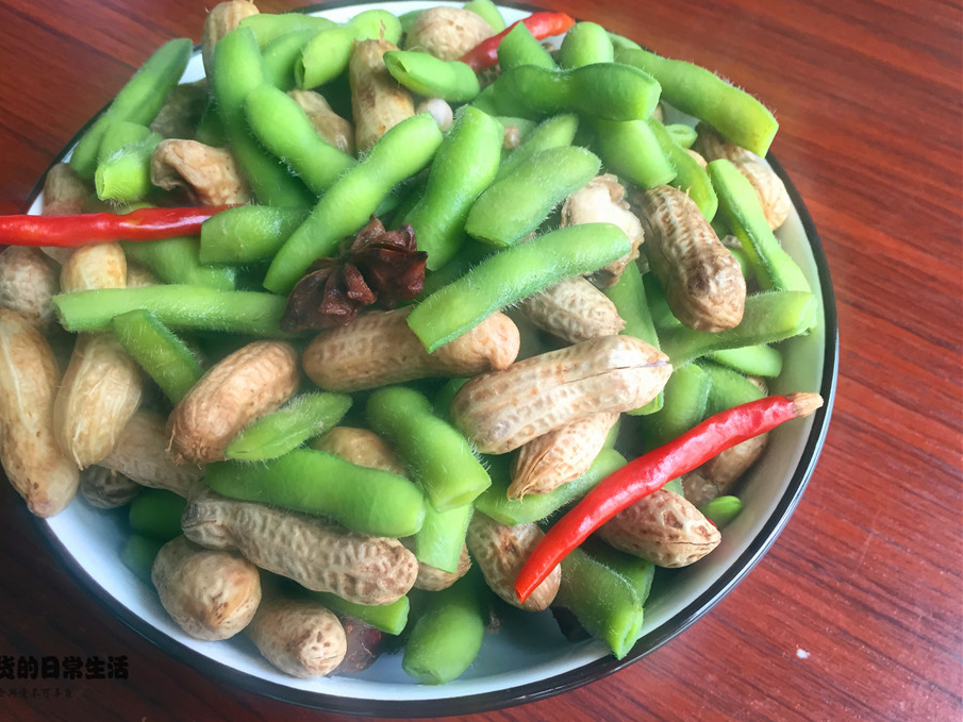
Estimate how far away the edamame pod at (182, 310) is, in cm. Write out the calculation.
Endpoints: (54, 306), (284, 312)
Physical size ≈ 4.4 cm
Apparent size = √((284 - 54)² + (312 - 306)²) = 230 px
Focal length ≈ 910 px
Depth = focal length · physical size / apparent size = 910 · 4.4 / 230 = 17.4 cm
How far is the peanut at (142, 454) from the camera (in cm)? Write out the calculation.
Endpoints: (118, 437), (201, 477)
Physical size ≈ 1.8 cm
Apparent size = √((201 - 118)² + (477 - 437)²) = 92 px
Depth = focal length · physical size / apparent size = 910 · 1.8 / 92 = 17.8 cm
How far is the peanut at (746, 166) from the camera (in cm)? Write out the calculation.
Endpoints: (702, 125), (788, 216)
Physical size ≈ 3.0 cm
Apparent size = √((788 - 702)² + (216 - 125)²) = 125 px
Depth = focal length · physical size / apparent size = 910 · 3.0 / 125 = 21.8 cm
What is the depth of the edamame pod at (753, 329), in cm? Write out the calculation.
Endpoints: (660, 345), (816, 304)
Physical size ≈ 3.4 cm
Apparent size = √((816 - 660)² + (345 - 304)²) = 161 px
Depth = focal length · physical size / apparent size = 910 · 3.4 / 161 = 19.2 cm
